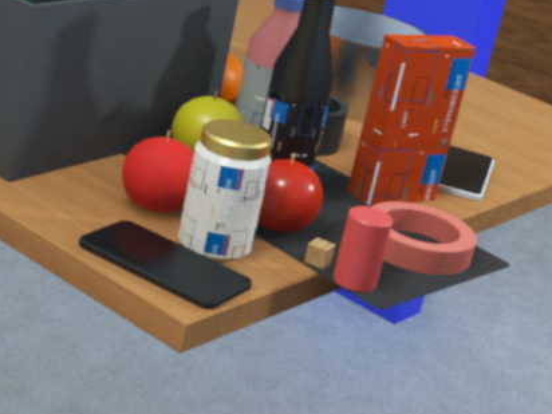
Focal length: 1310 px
Operator: Range to the jar at [225, 189]? In metres, please. Use a full sentence.
Robot: Measured from the camera, the jar at [225, 189] is 1.12 m away.
Operator: Please report how much more distance separates the camera from the surface at [473, 86] than from the surface at [90, 220]. In metres, please. Use a full sentence.
Robot: The extra depth of the surface at [473, 86] over the surface at [90, 220] is 0.64 m.
Operator: how far apart the cube at [319, 253] and the jar at [225, 189]
In metres, please. Use a full sentence.
Robot: The estimated distance from the jar at [225, 189] to the cube at [319, 253] is 0.12 m.
Operator: Work out how far the cube at [319, 253] is from the camera's viewpoint. In metres, please. Use a full sentence.
Robot: The cube at [319, 253] has a depth from the camera of 1.18 m.
Operator: Can you tell me which is farther away, the surface at [461, 24] or the surface at [446, 86]? Use a full sentence.
Robot: Checking the surface at [461, 24] against the surface at [446, 86], the farther from the camera turns out to be the surface at [461, 24].
Operator: Which has more distance from the camera: the surface at [332, 245] or the surface at [164, 119]? Use a full sentence.
Robot: Between the surface at [164, 119] and the surface at [332, 245], the more distant from the lens is the surface at [164, 119].
Operator: Estimate the camera's range to the surface at [248, 79]. In metres, please. Use a full sentence.
Robot: Seen from the camera, the surface at [248, 79] lies at a depth of 1.35 m.
